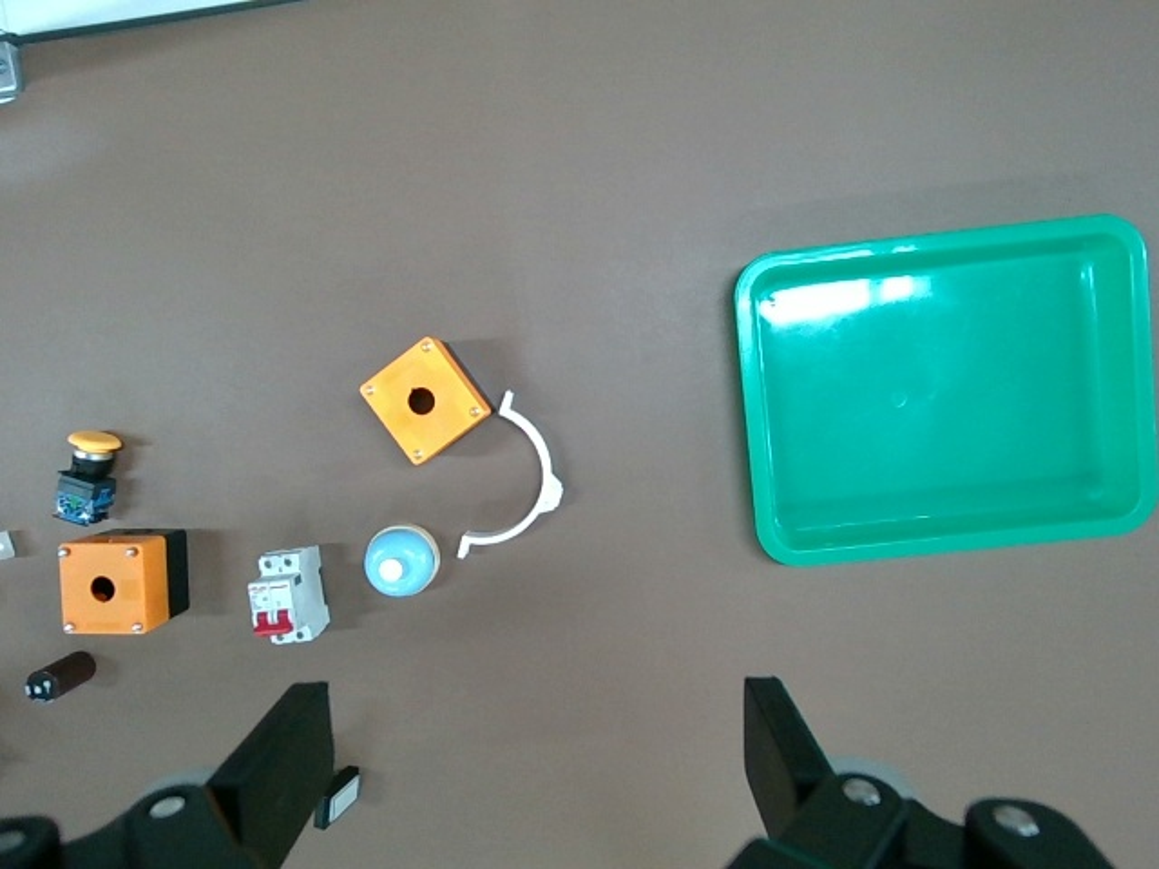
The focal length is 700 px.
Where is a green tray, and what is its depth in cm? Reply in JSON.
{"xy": [948, 384], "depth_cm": 60.1}
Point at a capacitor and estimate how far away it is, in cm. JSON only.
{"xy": [55, 679], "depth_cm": 60.5}
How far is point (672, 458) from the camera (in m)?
0.62
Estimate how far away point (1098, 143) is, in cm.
58.1
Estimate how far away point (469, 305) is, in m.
0.61
